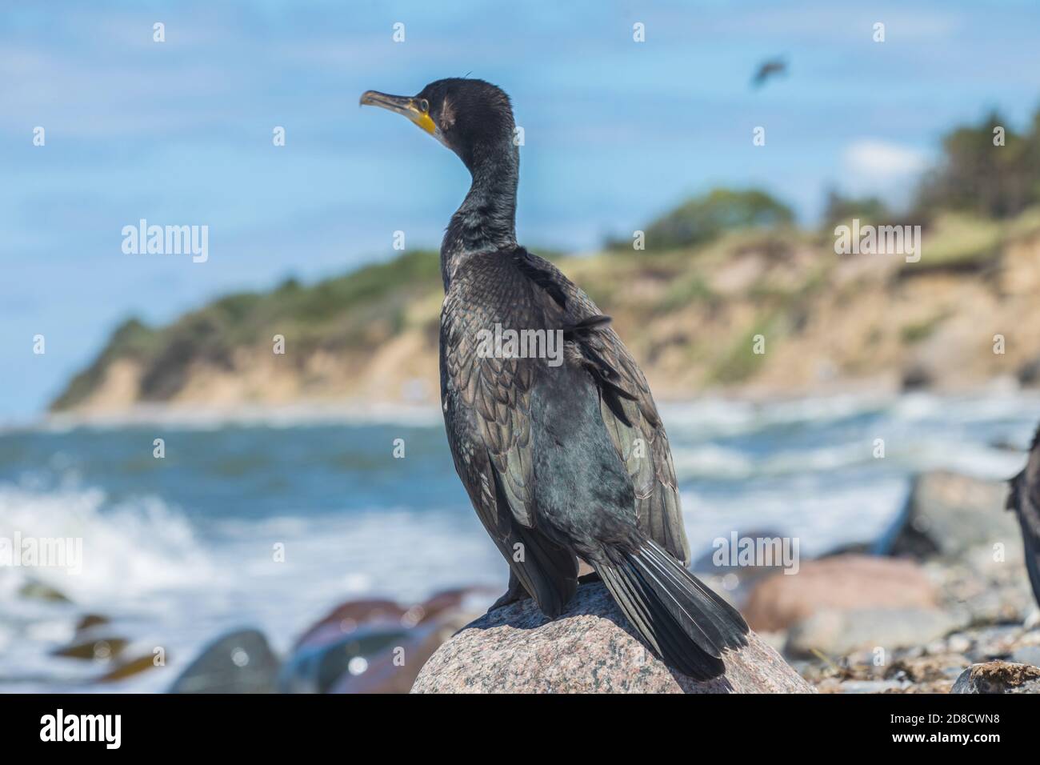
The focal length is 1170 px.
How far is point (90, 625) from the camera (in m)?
12.22
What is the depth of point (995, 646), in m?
6.42
